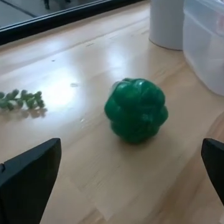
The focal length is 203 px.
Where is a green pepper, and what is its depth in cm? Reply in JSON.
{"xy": [136, 110], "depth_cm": 14.0}
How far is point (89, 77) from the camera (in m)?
0.242
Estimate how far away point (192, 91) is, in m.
0.213
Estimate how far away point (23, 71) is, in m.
0.258
